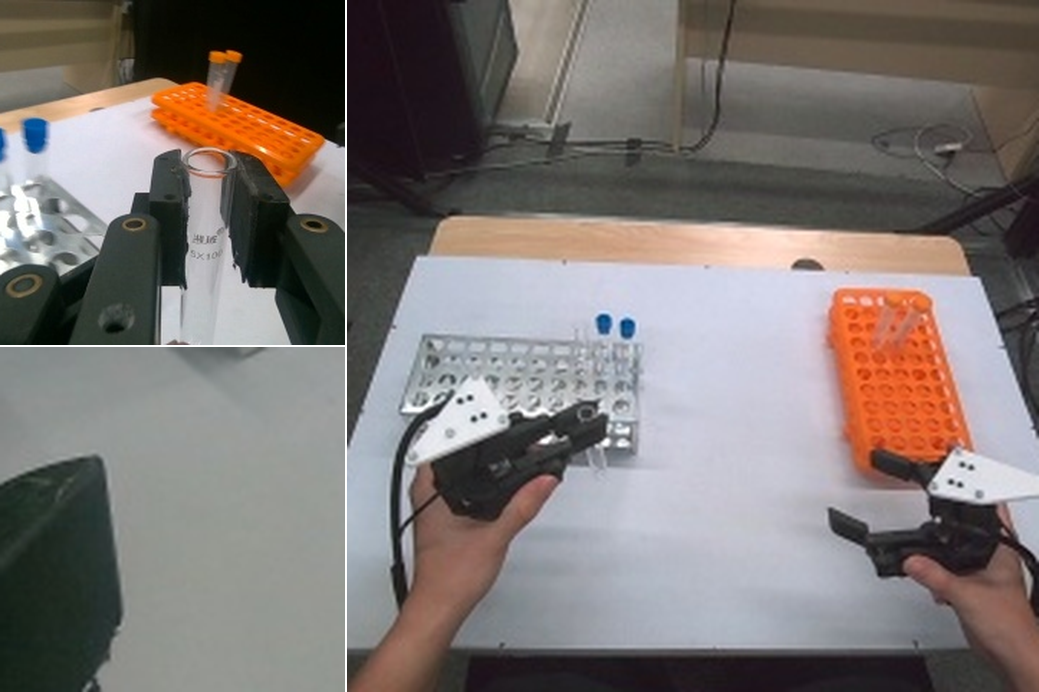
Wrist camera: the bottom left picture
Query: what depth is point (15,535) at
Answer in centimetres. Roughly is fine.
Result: 8 centimetres.
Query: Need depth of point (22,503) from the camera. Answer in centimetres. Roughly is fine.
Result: 9 centimetres.
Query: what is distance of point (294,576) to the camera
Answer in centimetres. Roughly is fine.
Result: 24 centimetres.
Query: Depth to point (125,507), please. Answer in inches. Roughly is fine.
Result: 11 inches.
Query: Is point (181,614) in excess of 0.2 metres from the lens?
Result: Yes.
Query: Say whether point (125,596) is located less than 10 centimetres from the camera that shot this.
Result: No.
